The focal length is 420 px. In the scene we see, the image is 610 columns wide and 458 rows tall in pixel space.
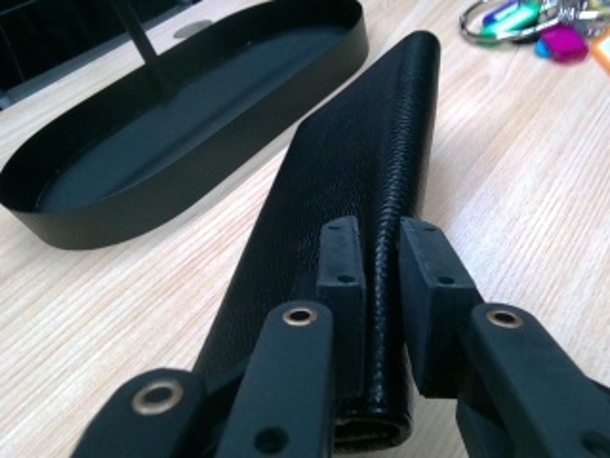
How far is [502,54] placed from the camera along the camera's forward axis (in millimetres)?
273

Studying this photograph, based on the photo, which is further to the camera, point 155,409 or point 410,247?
point 410,247

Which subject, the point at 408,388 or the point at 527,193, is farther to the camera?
the point at 527,193

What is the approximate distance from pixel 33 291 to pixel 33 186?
100mm

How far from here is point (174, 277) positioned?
0.214 m

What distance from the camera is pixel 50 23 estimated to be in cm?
160.1

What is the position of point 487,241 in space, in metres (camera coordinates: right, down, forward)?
(0.079, 0.005, 0.173)

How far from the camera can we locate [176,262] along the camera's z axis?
0.222 metres

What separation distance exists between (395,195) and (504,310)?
76 mm

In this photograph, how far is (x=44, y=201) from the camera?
0.305 meters

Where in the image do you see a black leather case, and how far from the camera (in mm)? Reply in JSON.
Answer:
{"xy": [353, 201], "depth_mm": 161}

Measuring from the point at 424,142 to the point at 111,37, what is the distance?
194.3 centimetres

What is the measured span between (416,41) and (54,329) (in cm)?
22.8

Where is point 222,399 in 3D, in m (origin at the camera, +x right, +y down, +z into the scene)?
(-0.013, 0.027, 0.066)

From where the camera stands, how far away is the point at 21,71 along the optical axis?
1565mm

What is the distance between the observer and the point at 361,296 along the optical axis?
77mm

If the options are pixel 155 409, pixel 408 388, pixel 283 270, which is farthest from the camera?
pixel 283 270

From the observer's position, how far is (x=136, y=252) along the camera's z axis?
0.776 feet
